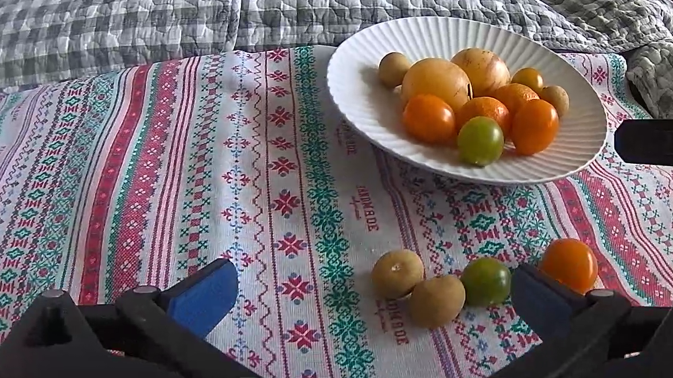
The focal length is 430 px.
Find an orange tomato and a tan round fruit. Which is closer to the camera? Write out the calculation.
Orange tomato: at (427, 114), depth ≈ 26.9 cm
Tan round fruit: at (436, 300), depth ≈ 19.8 cm
Comparison: 19.8 < 26.9
Answer: tan round fruit
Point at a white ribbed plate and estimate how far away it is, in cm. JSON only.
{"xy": [366, 104], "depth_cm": 29.1}
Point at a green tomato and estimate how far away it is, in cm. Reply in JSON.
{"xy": [487, 277], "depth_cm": 20.9}
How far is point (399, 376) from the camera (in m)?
0.187
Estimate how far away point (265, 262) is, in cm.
22.7
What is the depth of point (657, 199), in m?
0.276
